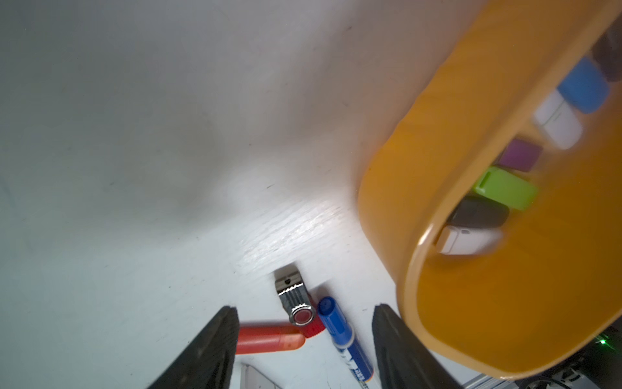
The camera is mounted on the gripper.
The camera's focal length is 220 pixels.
the blue marker seen at 339,331 left-right relation to gripper ... right
sensor-to-blue marker seen at 339,331 distance ... 15.2 cm
